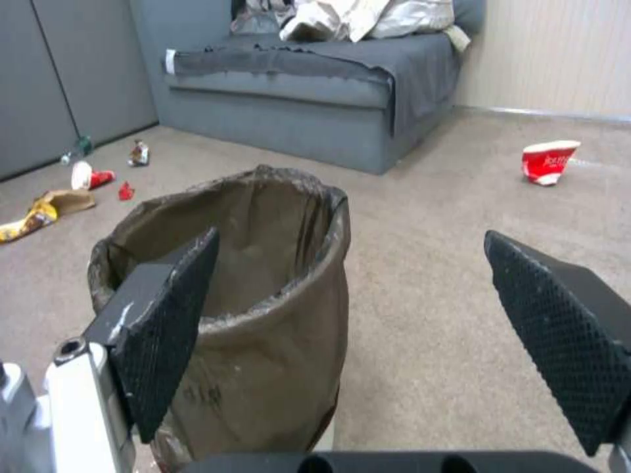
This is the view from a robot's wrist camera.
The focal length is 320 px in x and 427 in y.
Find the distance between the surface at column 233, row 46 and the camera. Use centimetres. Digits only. 128.4
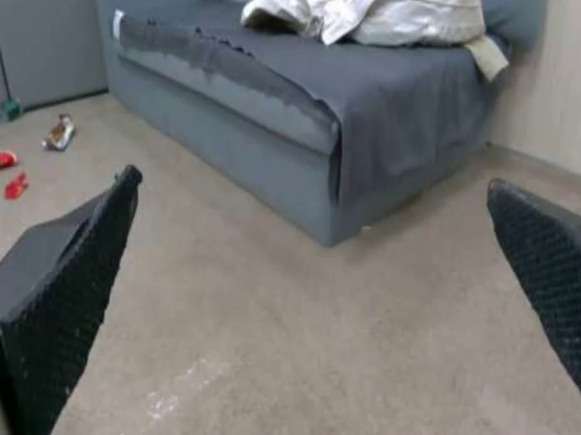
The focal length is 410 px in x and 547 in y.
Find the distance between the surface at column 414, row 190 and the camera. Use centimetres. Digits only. 106.4
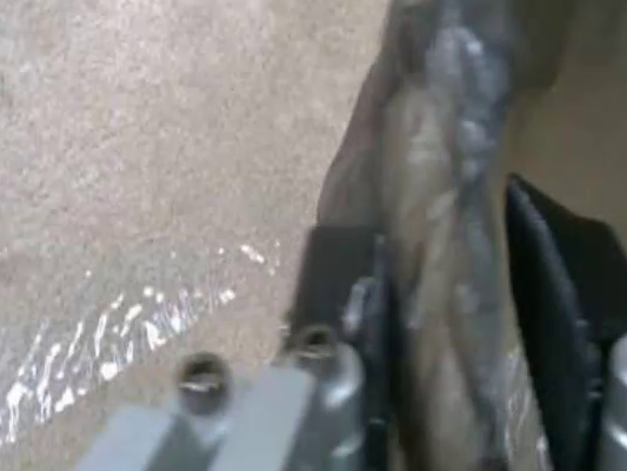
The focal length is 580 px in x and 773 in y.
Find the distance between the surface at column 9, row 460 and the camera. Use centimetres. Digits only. 29.7
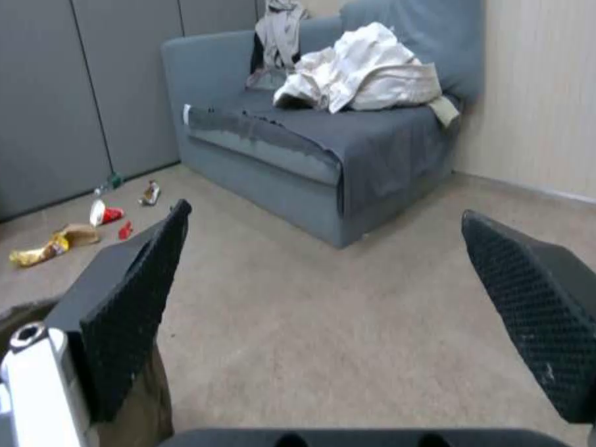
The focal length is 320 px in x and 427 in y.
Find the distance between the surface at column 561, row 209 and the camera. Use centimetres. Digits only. 109.5
